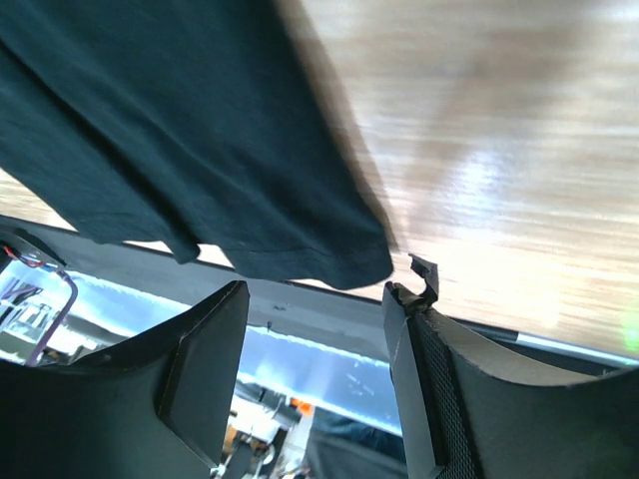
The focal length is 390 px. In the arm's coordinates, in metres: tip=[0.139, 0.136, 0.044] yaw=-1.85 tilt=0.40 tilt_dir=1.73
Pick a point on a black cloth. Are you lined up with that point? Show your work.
Black cloth: pixel (163, 120)
Where the gripper would land: (339, 226)
Offset right in the picture ~ -0.072 m
Offset up in the picture ~ 0.034 m
Picture right, in the arm's axes = (cos(yaw), sin(yaw)) = (cos(-1.85), sin(-1.85)) = (-0.276, -0.961)
Picture up, in the arm's axes = (-sin(yaw), cos(yaw)) = (0.961, -0.276)
Move = offset right * picture right + offset up * picture up = -0.072 * (-0.276, -0.961) + 0.034 * (0.961, -0.276) = (0.053, 0.060) m
Goal = tip + move = (0.139, 0.136) + (0.053, 0.060) = (0.192, 0.196) m
Distance to move = sqrt(0.053**2 + 0.060**2) = 0.080 m
Lined up (within 0.02 m)? 0.080 >= 0.02, so no
